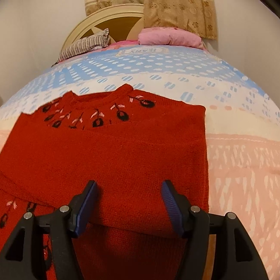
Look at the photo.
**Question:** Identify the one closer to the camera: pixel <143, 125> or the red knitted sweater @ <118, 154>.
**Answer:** red knitted sweater @ <118, 154>

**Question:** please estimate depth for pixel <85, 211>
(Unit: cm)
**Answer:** 7.4

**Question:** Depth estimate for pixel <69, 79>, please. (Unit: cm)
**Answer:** 43.7

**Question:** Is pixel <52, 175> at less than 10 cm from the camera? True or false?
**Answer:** false

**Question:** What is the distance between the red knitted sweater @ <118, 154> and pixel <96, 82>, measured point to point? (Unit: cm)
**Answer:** 27.8

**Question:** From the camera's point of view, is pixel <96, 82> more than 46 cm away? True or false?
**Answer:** false

